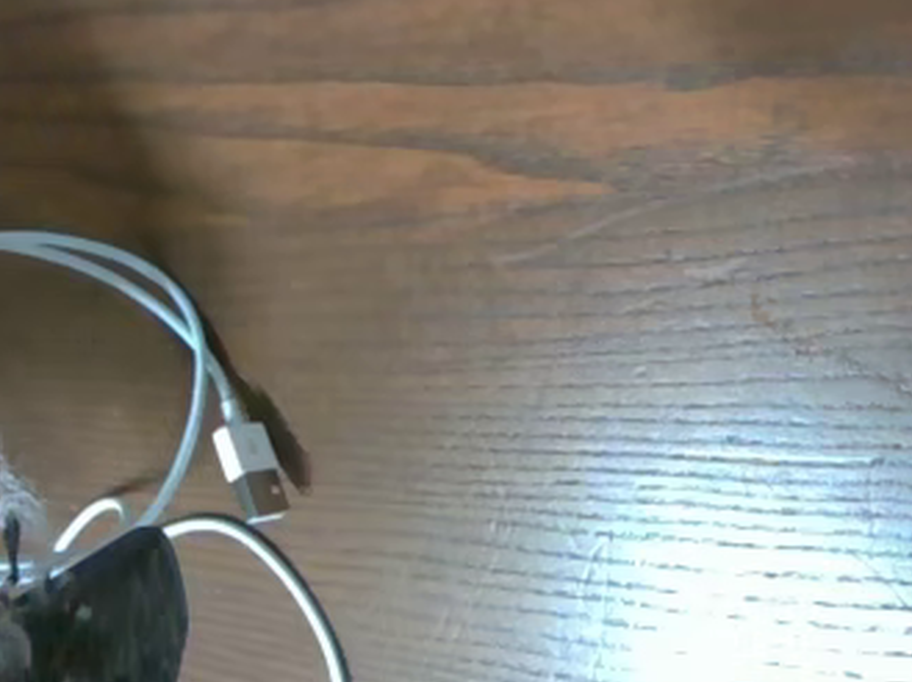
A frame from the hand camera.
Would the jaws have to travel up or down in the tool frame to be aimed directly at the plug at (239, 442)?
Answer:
You'd move down.
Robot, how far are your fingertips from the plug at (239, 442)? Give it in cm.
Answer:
It measures 17 centimeters.
